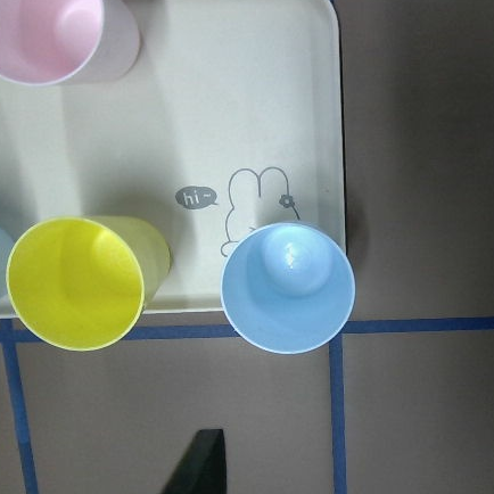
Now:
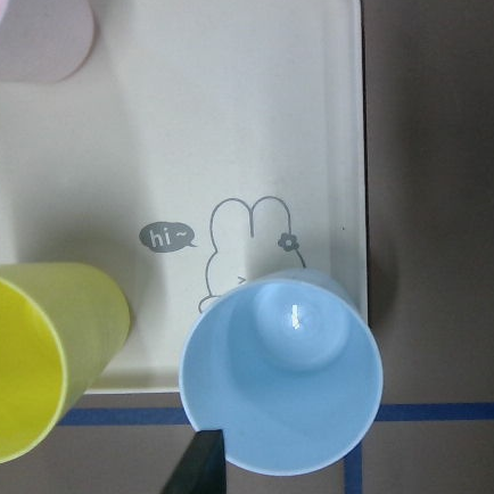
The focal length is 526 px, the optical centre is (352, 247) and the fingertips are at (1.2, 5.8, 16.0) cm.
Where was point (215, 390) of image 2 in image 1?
[239, 301]
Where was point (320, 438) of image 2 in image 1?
[311, 333]
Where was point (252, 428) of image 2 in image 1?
[266, 326]
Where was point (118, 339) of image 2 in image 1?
[164, 273]
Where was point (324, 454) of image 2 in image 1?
[317, 341]
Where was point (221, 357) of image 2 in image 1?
[241, 281]
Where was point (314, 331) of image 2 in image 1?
[307, 267]
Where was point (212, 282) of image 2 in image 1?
[230, 231]
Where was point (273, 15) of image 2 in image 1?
[274, 33]
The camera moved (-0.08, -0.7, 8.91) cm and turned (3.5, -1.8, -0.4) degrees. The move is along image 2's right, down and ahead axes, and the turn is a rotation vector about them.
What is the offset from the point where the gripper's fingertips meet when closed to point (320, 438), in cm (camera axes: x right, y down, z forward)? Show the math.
In image 1: (311, 333)
Lens distortion: small
Without the rotation = (311, 333) rotated by (-3.5, 1.8, 0.4) degrees = (326, 366)
Parallax in y = 366 − 438 = -72 px
Pixels from centre = 366 − 247 = 119 px
Depth = (focal length × move down − pixels from centre × move ahead) / parallax = (526 × (-0.7) − 119 × 8.91) / (-72) = (-368.2 − 1060.29) / (-72) = -1428.49 / (-72) = 19.8 cm
Right of the camera = (x − centre x) × depth / focal length = (320 − 352) × 19.8 / 526 = -1.2 cm
Down from the camera = (y − centre y) × depth / focal length = (438 − 247) × 19.8 / 526 = 7.2 cm
From the fingertips = (right, down, depth) − fingertips = (-1.2, 7.2, 19.8) − (1.2, 5.8, 16.0) = (-2.4, 1.4, 3.8) cm
If I closed now, would that point be between the fingertips? no
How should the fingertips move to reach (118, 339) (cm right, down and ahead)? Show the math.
In image 1: (164, 273)
Lens distortion: small
Without the rotation = (164, 273) rotated by (-3.5, 1.8, 0.4) degrees = (181, 304)
Parallax in x = 181 − 118 = 63 px
Pixels from centre = 181 − 352 = -171 px
Depth = (focal length × move right − pixels from centre × move ahead) / parallax = (526 × (-0.08) − (-171) × 8.91) / 63 = (-42.08 − (-1523.61)) / 63 = 1481.53 / 63 = 23.5 cm
Right of the camera = (x − centre x) × depth / focal length = (118 − 352) × 23.5 / 526 = -10.5 cm
Down from the camera = (y − centre y) × depth / focal length = (339 − 247) × 23.5 / 526 = 4.1 cm
From the fingertips = (right, down, depth) − fingertips = (-10.5, 4.1, 23.5) − (1.2, 5.8, 16.0) = (-11.7, -1.7, 7.5) cm
If I closed now, would that point be between the fingertips? no
